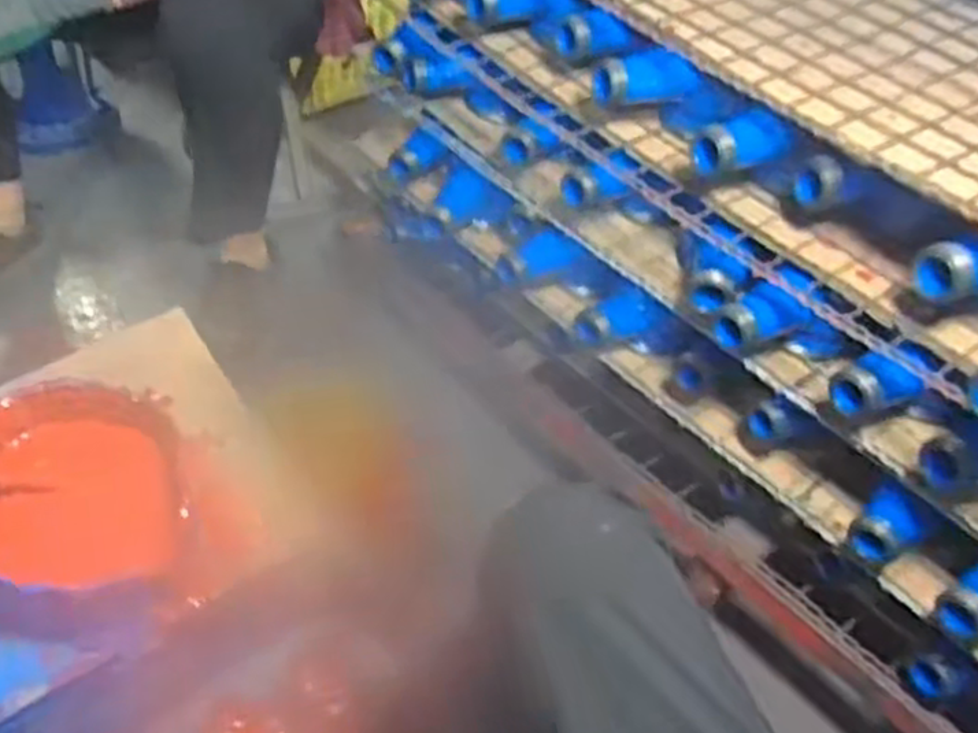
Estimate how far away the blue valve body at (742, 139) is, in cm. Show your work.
Edges: (693, 167), (788, 125)
Actual size ≈ 8.2 cm
Apparent size = √((788 − 693)² + (167 − 125)²) = 104 px
Focal length ≈ 920 px
Distance = focal length × actual size ÷ apparent size = 920 × 8.2 ÷ 104 = 72.5 cm
